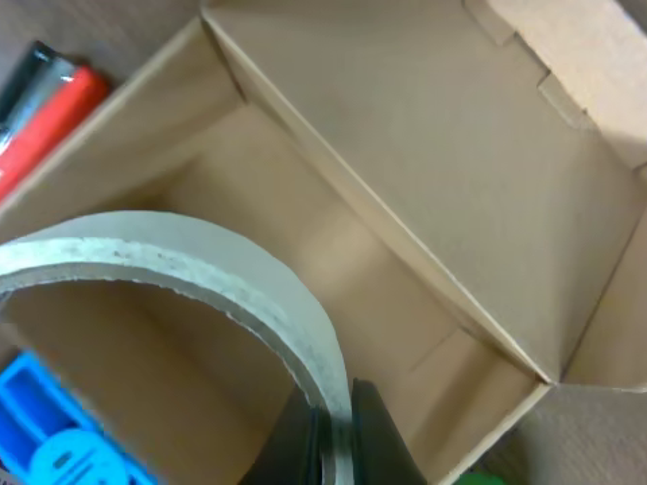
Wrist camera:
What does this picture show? It shows a gripper holding a pale curved object over a cardboard box, with a few colourful items around it.
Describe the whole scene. A dark gripper holds a pale, curved, ring-like object above a brown cardboard box with its lid folded back. A red and black object lies at the upper left, a blue plastic object is at the lower left, and a bit of something green shows at the bottom edge. The surface underneath is a dull brown.
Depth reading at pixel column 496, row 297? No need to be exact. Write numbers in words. one hundred sixty millimetres
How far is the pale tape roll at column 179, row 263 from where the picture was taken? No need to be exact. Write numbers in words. seventy-one millimetres
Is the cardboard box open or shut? Open.
